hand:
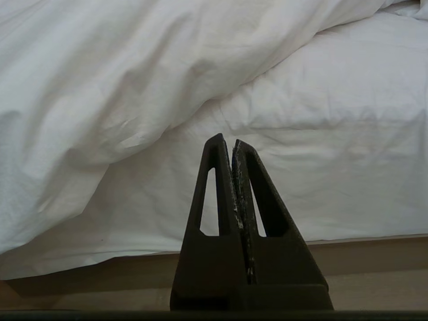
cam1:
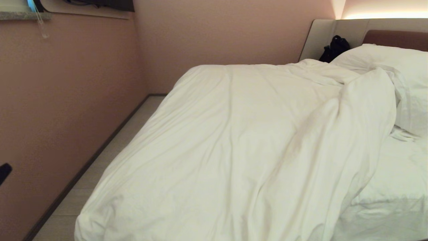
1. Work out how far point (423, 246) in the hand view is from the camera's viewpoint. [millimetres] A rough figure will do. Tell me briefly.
Its depth is about 637 mm.
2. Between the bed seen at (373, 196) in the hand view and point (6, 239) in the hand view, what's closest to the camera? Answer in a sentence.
It looks like point (6, 239) in the hand view is nearer.
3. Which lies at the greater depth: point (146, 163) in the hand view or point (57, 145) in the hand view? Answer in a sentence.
Point (146, 163) in the hand view is the more distant one.
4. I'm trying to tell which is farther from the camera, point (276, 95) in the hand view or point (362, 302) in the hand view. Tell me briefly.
Point (362, 302) in the hand view, I'd say.
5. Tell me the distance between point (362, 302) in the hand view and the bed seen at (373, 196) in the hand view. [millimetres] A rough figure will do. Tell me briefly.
They're about 434 mm apart.
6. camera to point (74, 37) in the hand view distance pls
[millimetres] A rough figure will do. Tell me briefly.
Maybe 239 mm.
